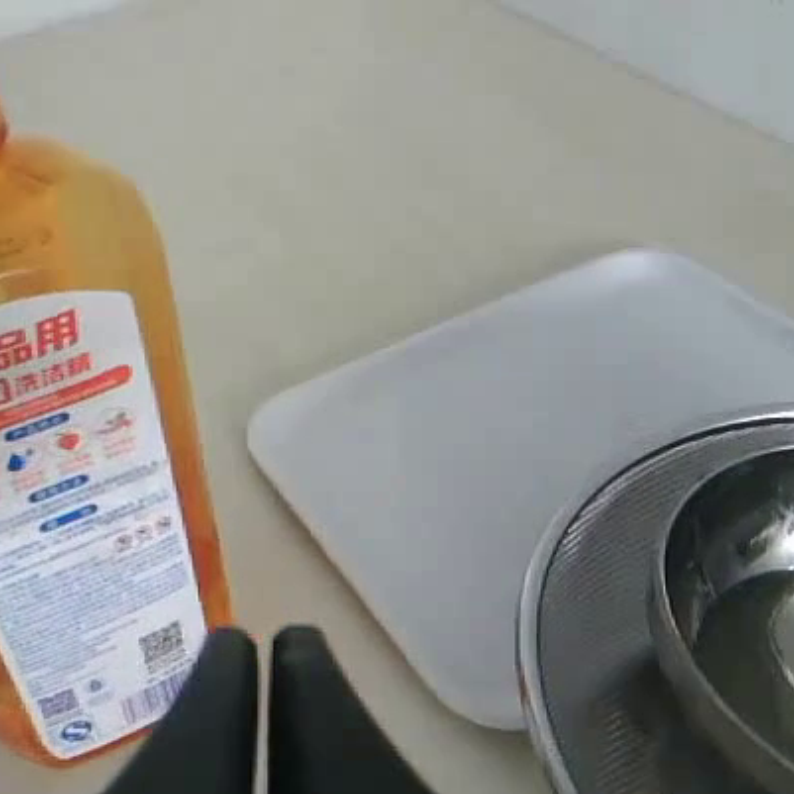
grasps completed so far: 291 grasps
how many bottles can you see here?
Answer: there's one bottle in view.
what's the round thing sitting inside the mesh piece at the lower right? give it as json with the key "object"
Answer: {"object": "metal bowl"}
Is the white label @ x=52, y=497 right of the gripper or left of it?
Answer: left
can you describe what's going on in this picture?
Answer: a pale countertop holds an orange bottle with a printed label, a flat white tray, and some shiny metal kitchenware on the right. the dark tips of a gripper poke in from the bottom edge, and nothing is being held right now.
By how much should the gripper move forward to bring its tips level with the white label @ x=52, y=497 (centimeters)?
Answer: 13.8
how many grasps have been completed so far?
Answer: 291 grasps
